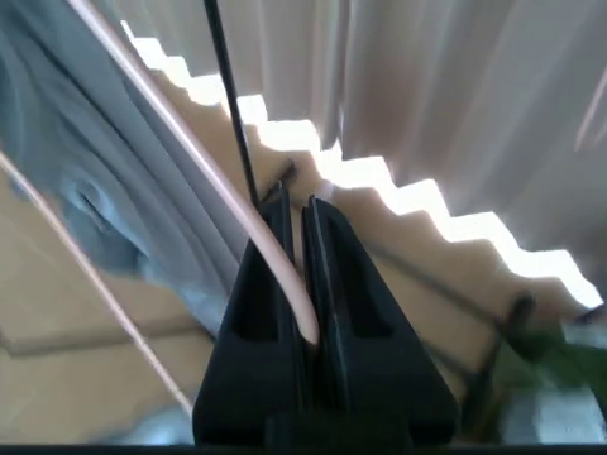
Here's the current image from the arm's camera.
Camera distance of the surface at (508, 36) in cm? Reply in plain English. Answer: Maybe 69.3 cm.
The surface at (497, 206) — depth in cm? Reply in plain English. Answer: It's 103.8 cm away.
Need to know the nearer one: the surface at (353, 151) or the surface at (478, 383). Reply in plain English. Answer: I'd say the surface at (478, 383).
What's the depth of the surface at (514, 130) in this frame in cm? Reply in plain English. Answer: Around 83.0 cm.
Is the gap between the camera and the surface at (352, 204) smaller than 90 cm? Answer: no
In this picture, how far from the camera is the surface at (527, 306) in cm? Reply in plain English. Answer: Roughly 102.2 cm.
